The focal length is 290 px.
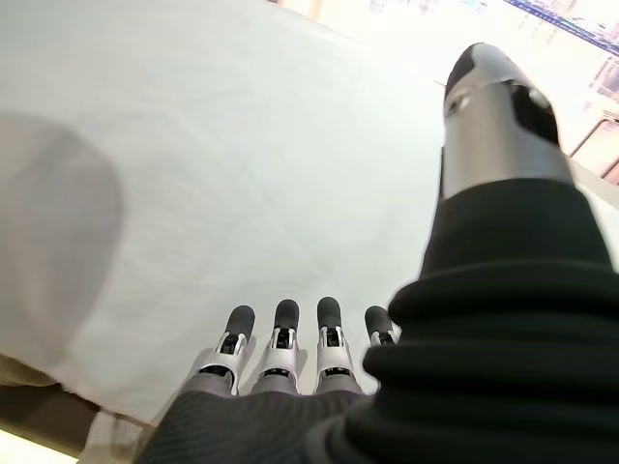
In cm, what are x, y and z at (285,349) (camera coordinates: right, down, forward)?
(-0.7, 4.5, 11.6)

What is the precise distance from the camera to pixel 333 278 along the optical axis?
22.4cm

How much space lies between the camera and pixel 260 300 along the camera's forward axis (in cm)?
21.0

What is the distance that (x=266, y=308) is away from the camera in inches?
8.23

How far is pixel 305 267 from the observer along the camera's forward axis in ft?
0.727

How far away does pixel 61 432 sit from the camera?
25.4cm

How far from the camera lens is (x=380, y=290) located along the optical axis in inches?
9.03

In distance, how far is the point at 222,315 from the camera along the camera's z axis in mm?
208

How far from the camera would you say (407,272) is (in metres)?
0.239

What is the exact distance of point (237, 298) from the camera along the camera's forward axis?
0.209 metres
